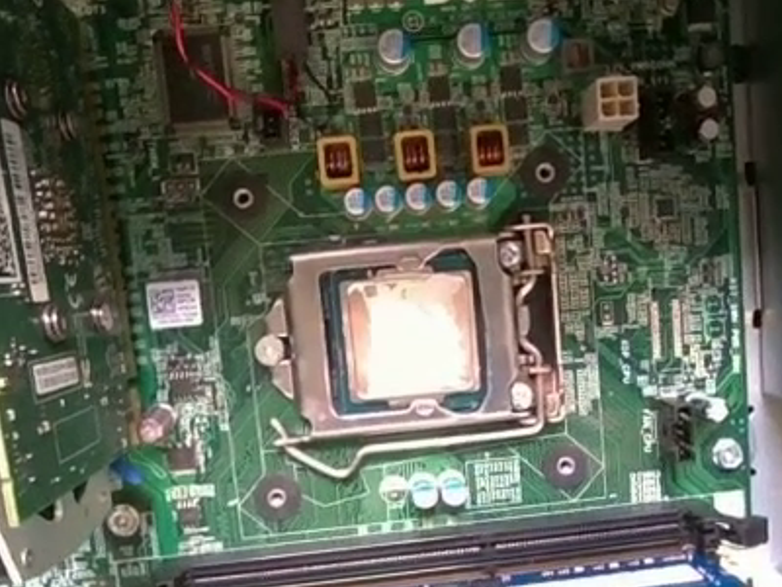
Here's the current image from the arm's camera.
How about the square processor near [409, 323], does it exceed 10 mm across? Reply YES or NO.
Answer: YES
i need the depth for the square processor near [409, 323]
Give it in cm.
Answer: 19.0
